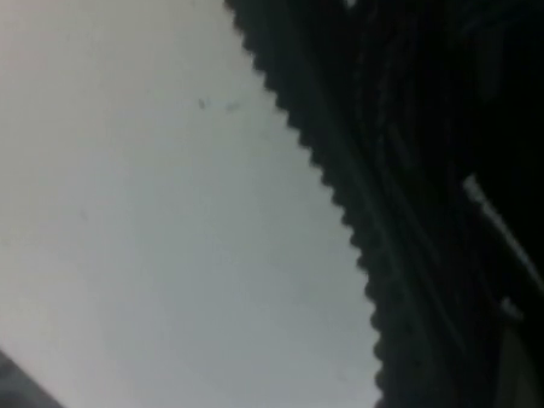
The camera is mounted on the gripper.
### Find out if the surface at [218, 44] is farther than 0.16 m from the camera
yes

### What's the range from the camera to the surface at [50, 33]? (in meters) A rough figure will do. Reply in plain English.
I'd say 0.27 m.

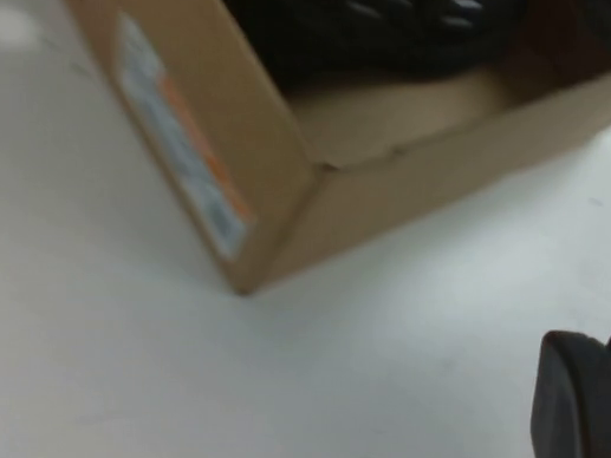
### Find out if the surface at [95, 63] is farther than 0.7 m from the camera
no

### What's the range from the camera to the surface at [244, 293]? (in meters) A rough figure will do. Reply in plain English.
I'd say 0.36 m.

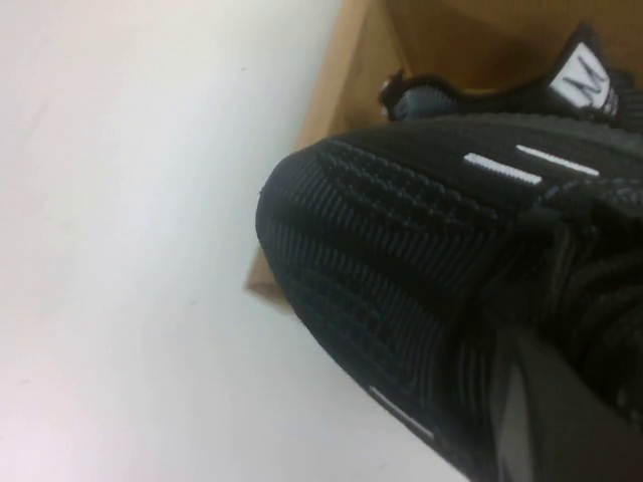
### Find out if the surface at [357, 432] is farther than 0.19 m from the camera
yes

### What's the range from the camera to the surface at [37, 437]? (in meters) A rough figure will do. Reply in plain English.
I'd say 0.50 m.

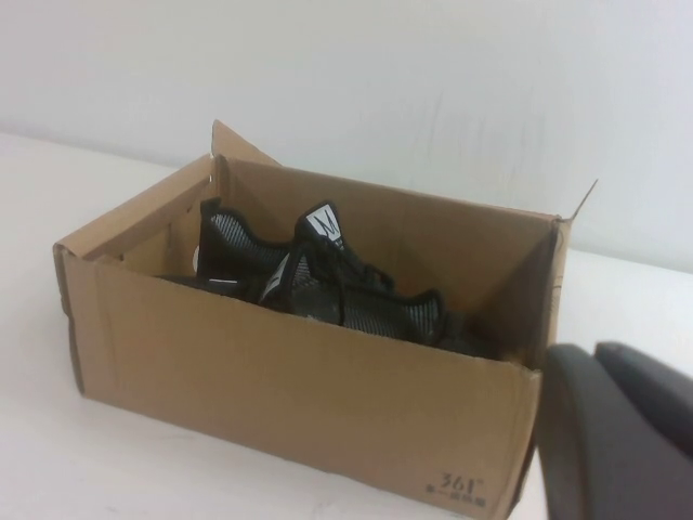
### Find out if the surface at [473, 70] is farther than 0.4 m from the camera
yes

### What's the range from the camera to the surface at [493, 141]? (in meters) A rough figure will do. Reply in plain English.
I'd say 0.75 m.

